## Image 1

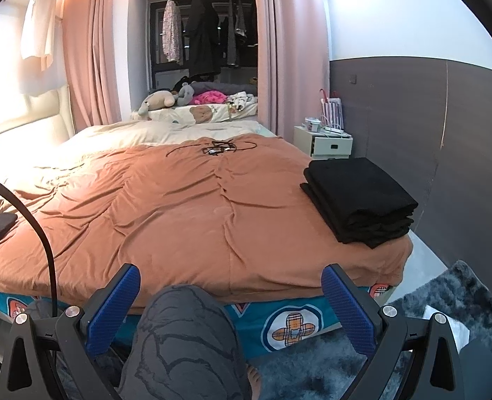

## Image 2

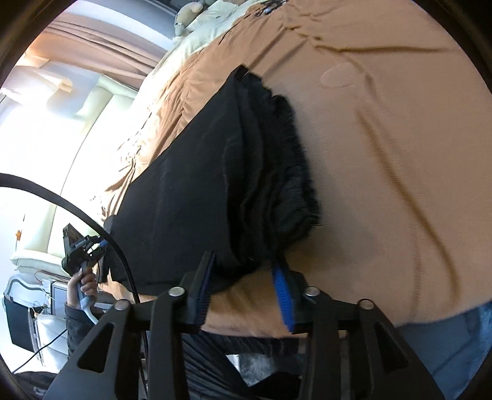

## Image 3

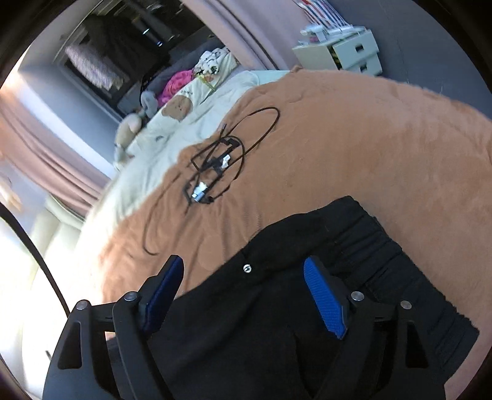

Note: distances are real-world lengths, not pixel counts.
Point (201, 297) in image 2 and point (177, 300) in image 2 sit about 1.1 centimetres from each other.
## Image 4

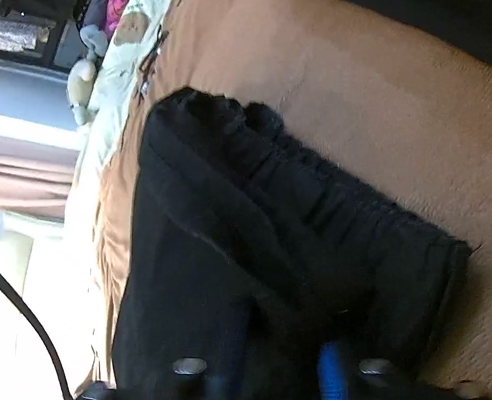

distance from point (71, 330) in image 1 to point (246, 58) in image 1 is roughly 230.4 centimetres
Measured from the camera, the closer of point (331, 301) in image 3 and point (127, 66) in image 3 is point (331, 301) in image 3.
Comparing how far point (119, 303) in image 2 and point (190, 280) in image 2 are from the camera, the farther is point (190, 280) in image 2.
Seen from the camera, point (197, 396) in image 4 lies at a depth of 6.9 centimetres.
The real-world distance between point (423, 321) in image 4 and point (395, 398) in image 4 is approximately 3.6 centimetres.
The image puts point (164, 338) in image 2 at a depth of 5.4 centimetres.
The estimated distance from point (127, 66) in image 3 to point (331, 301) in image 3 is 163.3 centimetres.
